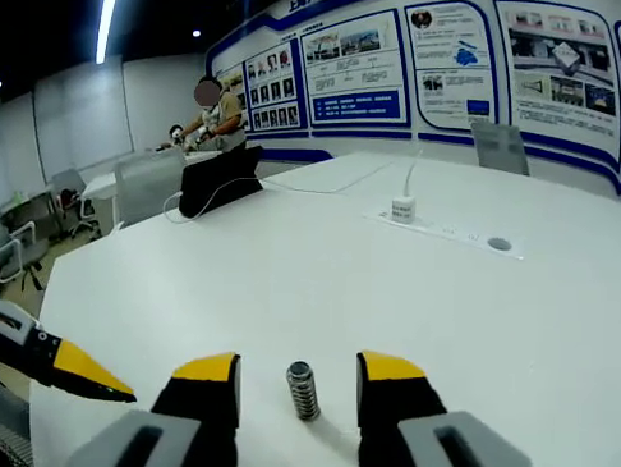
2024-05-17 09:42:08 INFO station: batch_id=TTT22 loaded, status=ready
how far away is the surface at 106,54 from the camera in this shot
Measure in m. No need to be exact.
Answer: 2.7 metres.
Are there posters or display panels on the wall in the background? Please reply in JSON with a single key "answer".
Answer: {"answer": "yes"}
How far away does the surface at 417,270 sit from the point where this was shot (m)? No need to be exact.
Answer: Looks like 0.3 metres.
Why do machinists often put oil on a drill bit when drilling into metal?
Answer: The oil reduces friction and heat, which helps the bit cut cleanly and stay sharp longer.
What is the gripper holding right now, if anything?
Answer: Nothing, its fingers are open.
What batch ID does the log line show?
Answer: The batch ID in the log line is TTT22.
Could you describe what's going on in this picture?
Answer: A gripper with yellow-tipped fingers is open over a large white table, with a small coiled metal piece standing between the fingers. Further back are a white adapter with a cable, some office chairs and a person standing near another table. Blue and white display panels cover the wall behind.
